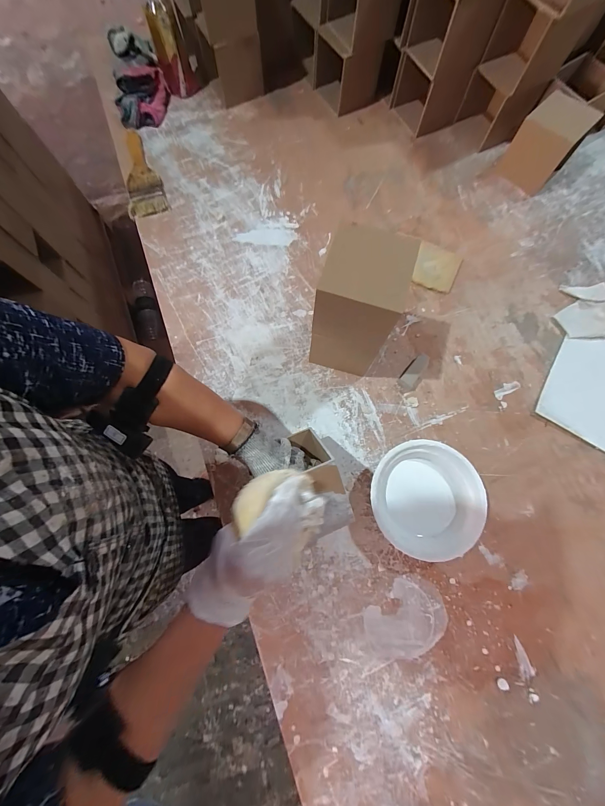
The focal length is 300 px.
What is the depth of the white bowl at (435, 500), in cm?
48.0
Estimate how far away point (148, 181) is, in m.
0.679
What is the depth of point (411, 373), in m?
0.540
